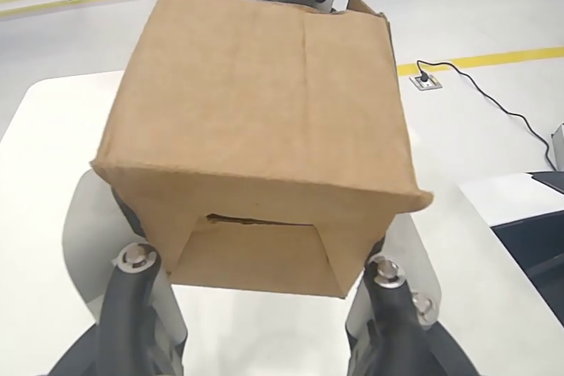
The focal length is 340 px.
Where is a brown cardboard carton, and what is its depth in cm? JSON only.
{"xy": [254, 143], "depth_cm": 8.2}
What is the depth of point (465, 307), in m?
0.31
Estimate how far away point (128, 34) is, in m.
2.10
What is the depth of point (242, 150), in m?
0.08
